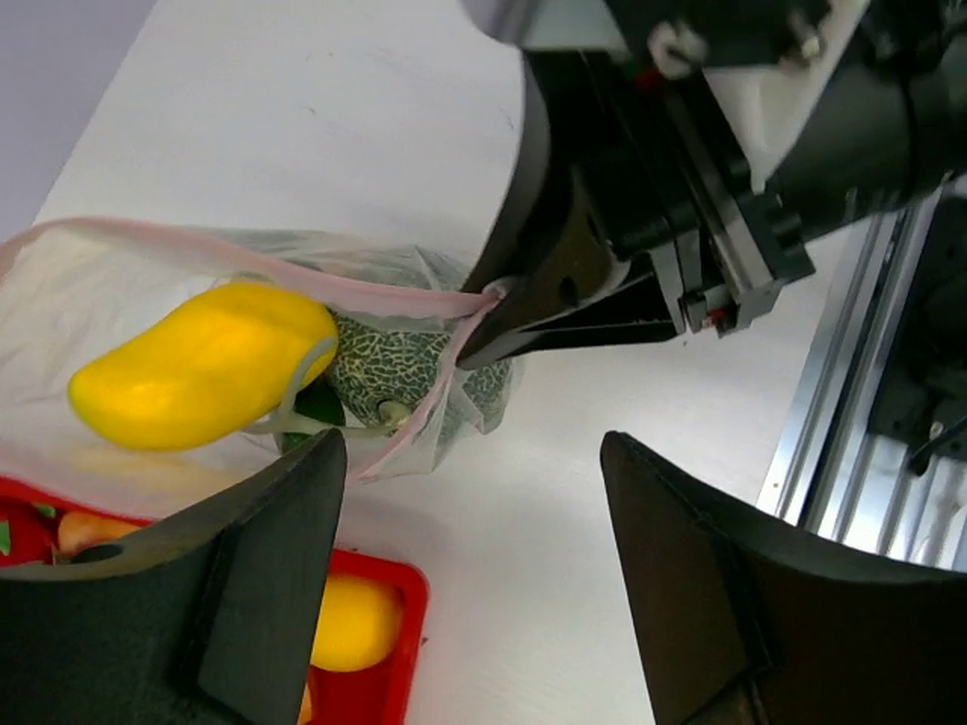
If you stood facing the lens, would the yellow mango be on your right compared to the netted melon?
Yes
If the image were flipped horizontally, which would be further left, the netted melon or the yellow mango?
The netted melon
